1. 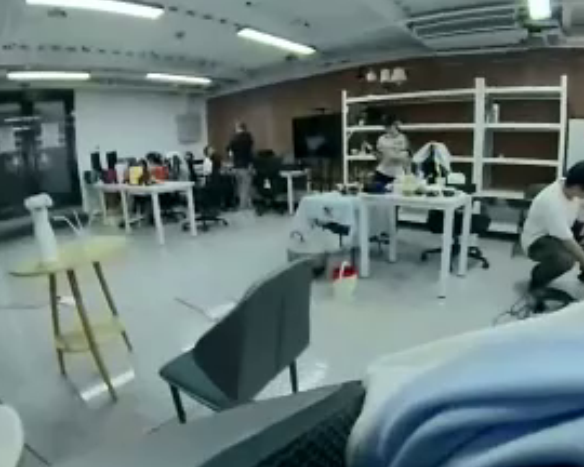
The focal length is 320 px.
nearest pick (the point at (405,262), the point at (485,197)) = The point at (405,262).
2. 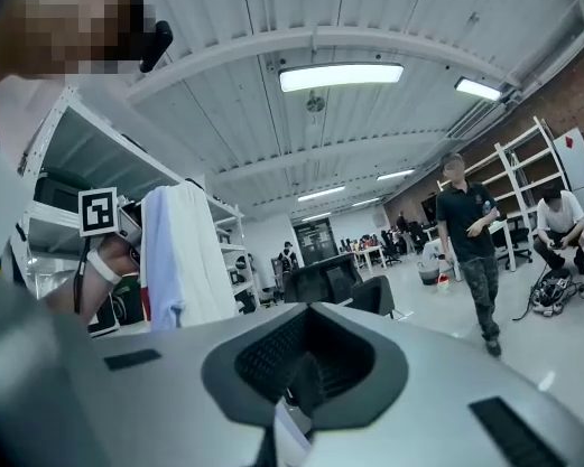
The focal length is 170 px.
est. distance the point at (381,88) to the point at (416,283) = 3.4 metres.
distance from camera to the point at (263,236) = 5.3 metres.
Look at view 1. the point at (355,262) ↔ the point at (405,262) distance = 0.5 metres.
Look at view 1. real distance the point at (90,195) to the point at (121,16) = 3.6 metres.
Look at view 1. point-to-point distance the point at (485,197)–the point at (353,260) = 2.1 metres.
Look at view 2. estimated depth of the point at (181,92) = 1.2 metres.
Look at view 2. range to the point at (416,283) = 2.7 metres.
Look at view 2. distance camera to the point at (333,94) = 1.7 metres.
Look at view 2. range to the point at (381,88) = 1.6 metres.
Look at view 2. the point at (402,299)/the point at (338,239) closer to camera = The point at (402,299).
